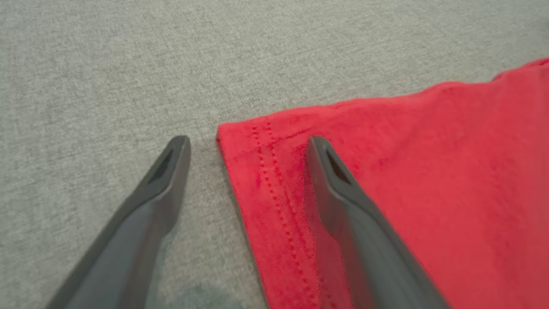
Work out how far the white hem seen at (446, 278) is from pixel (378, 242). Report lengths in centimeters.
I can't find the white hem in this picture.
What distance separates pixel (62, 130) from the camera? Report lengths in centimeters.
~9.5cm
what is distance of pixel (380, 145) to the camera
Report lengths in centimeters.
~11.3cm
Do you have the hem in sight? Write 1 for yes and 0 for no.
1
